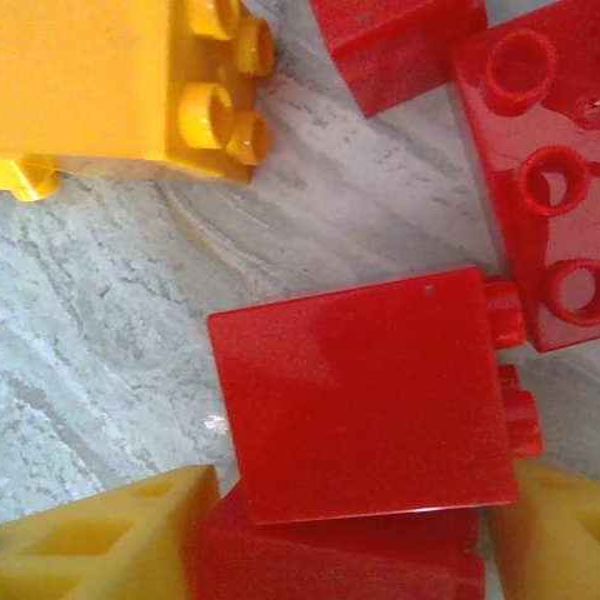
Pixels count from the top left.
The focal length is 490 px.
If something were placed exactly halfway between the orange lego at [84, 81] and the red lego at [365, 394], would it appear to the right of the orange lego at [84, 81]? yes
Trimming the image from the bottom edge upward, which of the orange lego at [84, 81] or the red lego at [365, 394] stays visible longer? the orange lego
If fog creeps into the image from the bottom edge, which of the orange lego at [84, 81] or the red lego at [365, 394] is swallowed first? the red lego
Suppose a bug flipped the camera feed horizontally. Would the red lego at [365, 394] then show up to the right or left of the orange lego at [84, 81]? left
